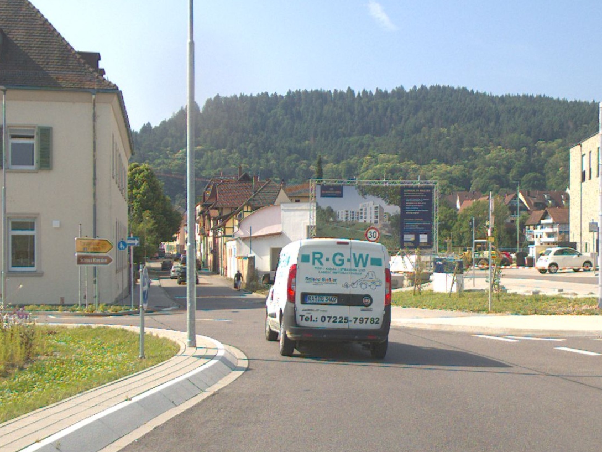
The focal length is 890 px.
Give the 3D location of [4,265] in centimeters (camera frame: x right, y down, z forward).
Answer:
(-1218, 157, 3737)

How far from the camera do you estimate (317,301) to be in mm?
13729

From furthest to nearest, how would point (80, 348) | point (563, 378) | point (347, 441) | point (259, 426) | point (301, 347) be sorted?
point (80, 348) → point (301, 347) → point (563, 378) → point (259, 426) → point (347, 441)

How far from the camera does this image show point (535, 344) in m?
17.5

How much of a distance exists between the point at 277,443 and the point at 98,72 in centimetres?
3829

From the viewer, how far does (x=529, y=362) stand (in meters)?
14.6

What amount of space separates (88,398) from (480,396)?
14.7 ft

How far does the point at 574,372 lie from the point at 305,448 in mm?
7082

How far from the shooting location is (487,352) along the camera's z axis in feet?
53.3

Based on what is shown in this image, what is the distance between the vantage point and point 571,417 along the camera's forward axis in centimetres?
900

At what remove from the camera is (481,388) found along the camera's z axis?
1118 centimetres

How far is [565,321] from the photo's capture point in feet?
70.3

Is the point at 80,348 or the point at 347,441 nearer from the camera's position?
the point at 347,441

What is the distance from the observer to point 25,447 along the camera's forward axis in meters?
6.39

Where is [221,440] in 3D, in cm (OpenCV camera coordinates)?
(-67, 174, 758)

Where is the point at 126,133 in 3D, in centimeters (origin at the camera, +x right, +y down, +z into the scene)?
(-960, -488, 5018)

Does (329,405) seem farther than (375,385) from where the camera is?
No

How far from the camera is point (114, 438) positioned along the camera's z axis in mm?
7462

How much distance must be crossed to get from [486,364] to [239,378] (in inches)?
181

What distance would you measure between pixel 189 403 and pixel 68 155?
3000 centimetres

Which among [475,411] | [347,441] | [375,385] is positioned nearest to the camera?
[347,441]

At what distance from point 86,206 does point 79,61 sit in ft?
19.7
